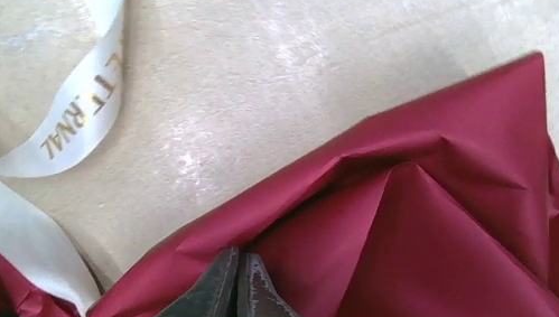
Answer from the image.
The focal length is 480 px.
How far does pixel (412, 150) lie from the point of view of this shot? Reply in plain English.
Pixel (412, 150) has a depth from the camera of 14.0 centimeters.
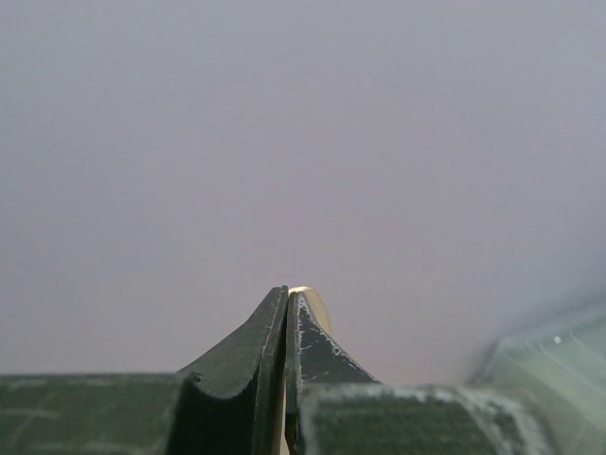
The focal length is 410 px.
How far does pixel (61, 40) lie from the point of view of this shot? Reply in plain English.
Pixel (61, 40) has a depth from the camera of 29.4 centimeters.
